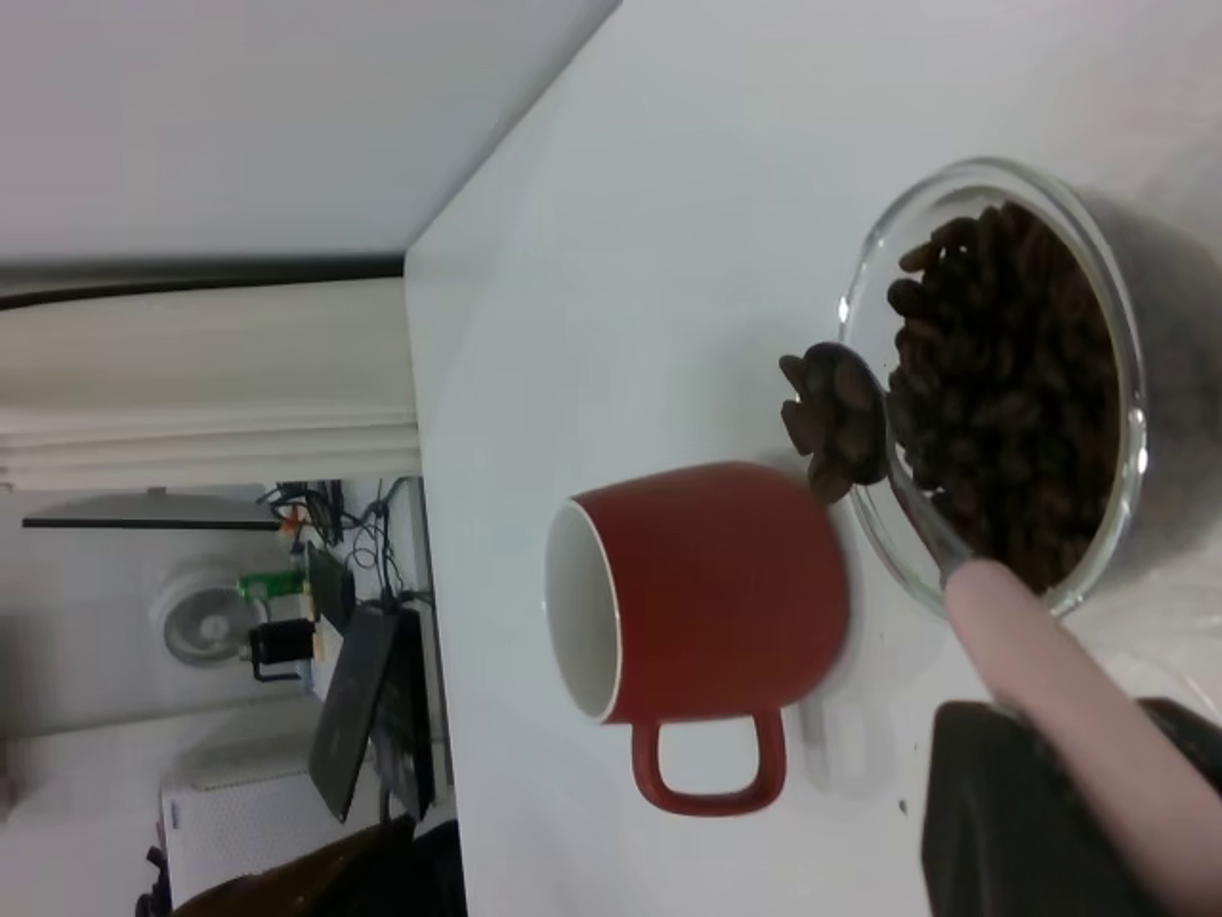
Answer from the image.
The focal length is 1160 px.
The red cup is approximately 106mm in width.
